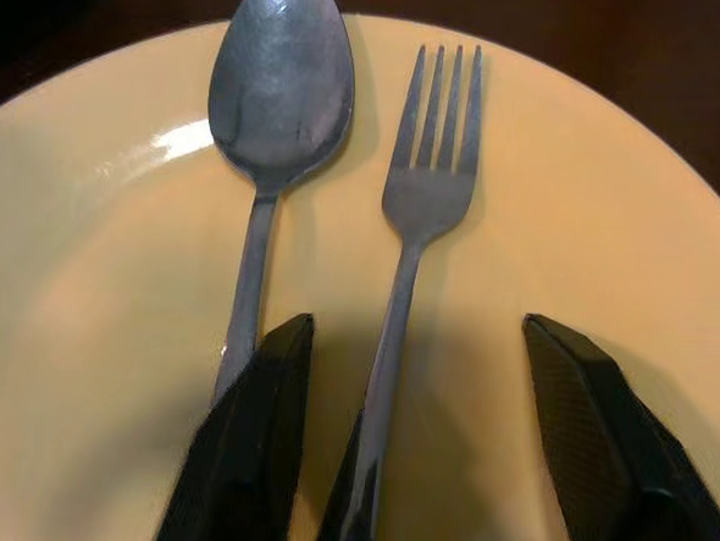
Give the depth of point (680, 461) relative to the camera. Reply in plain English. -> Around 0.075 metres.
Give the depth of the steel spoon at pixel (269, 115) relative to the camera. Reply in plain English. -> Around 0.123 metres.
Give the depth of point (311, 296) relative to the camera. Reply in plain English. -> Around 0.114 metres.
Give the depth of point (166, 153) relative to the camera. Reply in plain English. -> Around 0.125 metres.
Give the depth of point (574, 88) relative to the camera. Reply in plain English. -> Around 0.139 metres.
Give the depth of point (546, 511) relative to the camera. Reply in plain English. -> Around 0.089 metres.
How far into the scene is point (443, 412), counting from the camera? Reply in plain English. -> About 0.103 metres.
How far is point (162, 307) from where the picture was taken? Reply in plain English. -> About 0.114 metres.
